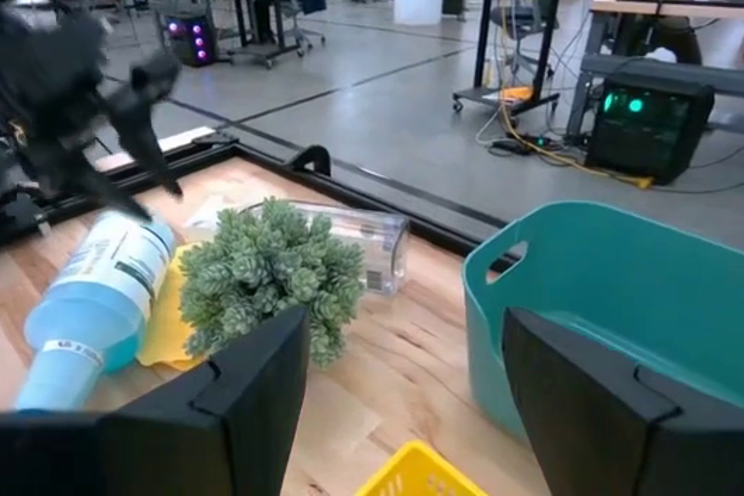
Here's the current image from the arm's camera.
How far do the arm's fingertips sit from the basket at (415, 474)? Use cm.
21 centimeters
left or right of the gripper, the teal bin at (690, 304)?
Right
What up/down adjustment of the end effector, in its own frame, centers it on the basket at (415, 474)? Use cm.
Down 18 centimeters
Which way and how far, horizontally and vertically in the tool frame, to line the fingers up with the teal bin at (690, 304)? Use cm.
Right 25 centimeters; down 12 centimeters
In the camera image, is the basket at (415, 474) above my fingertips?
No
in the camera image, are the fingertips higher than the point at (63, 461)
Yes
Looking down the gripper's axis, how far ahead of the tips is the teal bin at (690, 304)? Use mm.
232 millimeters
